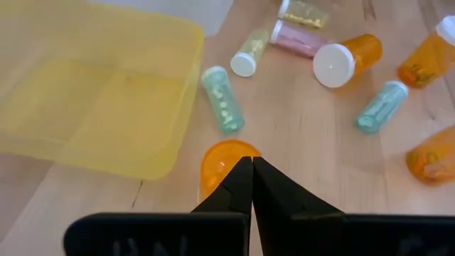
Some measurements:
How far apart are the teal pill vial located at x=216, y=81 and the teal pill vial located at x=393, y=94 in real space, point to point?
approximately 18.8 cm
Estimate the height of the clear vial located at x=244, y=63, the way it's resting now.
approximately 2.4 cm
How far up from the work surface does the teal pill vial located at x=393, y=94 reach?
approximately 2.6 cm
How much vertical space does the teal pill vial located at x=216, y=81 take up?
approximately 2.4 cm
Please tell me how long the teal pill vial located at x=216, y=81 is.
approximately 6.8 cm
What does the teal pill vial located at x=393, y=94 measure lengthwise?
approximately 6.8 cm
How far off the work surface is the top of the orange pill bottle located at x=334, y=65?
approximately 4.7 cm
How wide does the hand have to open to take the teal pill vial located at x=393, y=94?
approximately 2.5 cm
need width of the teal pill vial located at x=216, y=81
approximately 2.3 cm
